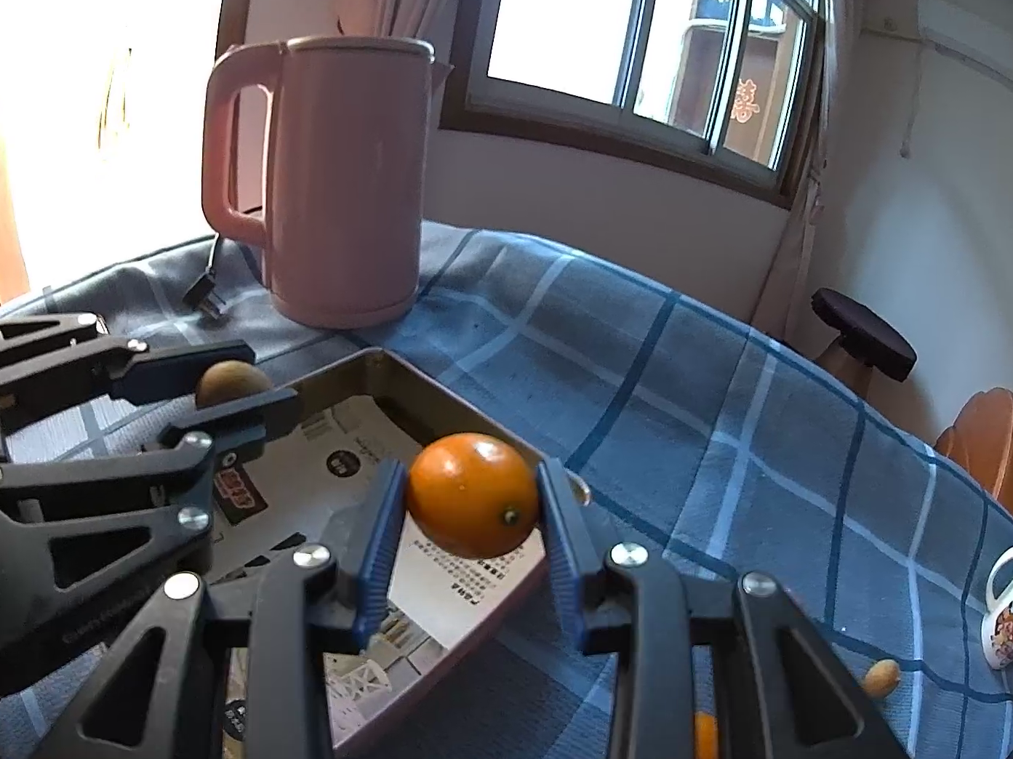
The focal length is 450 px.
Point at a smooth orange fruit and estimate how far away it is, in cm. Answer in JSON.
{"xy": [470, 489], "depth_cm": 10.2}
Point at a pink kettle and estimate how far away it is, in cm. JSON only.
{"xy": [336, 230], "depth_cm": 31.4}
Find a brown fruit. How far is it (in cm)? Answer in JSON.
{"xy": [227, 381], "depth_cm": 13.2}
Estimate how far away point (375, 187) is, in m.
0.31
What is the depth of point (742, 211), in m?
1.61
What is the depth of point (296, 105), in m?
0.26
